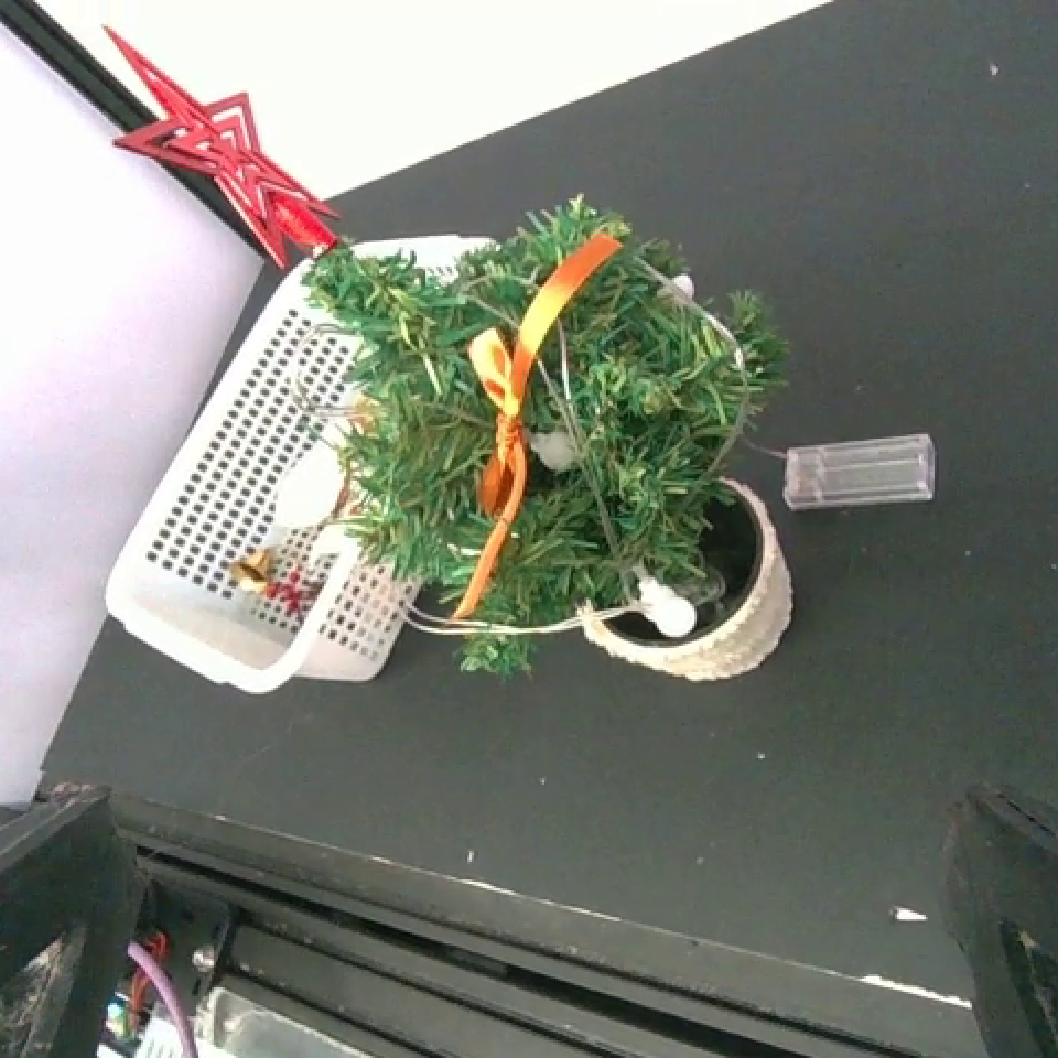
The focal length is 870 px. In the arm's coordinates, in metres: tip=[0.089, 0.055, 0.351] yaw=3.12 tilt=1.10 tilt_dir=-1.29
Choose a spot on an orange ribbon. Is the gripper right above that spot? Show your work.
Orange ribbon: pixel (501, 364)
Going straight down, the gripper lands at: (982, 1008)
Gap right in the picture: about -0.070 m
Gap up in the picture: about 0.183 m
Picture right, in the arm's axes = (cos(yaw), sin(yaw)) = (cos(3.12), sin(3.12)) = (-1.000, 0.022)
Picture up, in the arm's axes = (-sin(yaw), cos(yaw)) = (-0.022, -1.000)
Move = gap right * picture right + gap up * picture up = -0.070 * (-1.000, 0.022) + 0.183 * (-0.022, -1.000) = (0.066, -0.185) m
New position = tip + move = (0.089, 0.055) + (0.066, -0.185) = (0.155, -0.130) m
Length of the move = sqrt(0.066^2 + (-0.185)^2) = 0.196 m
Lined up (within 0.02 m)? 0.196 >= 0.02, so no
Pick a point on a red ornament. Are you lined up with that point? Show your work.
Red ornament: pixel (201, 137)
Going straight down, the gripper lands at: (982, 1008)
Gap right in the picture: about -0.123 m
Gap up in the picture: about 0.231 m
Picture right, in the arm's axes = (cos(yaw), sin(yaw)) = (cos(3.12), sin(3.12)) = (-1.000, 0.022)
Picture up, in the arm's axes = (-sin(yaw), cos(yaw)) = (-0.022, -1.000)
Move = gap right * picture right + gap up * picture up = -0.123 * (-1.000, 0.022) + 0.231 * (-0.022, -1.000) = (0.118, -0.234) m
New position = tip + move = (0.089, 0.055) + (0.118, -0.234) = (0.207, -0.179) m
Length of the move = sqrt(0.118^2 + (-0.234)^2) = 0.262 m
Lined up (within 0.02 m)? 0.262 >= 0.02, so no
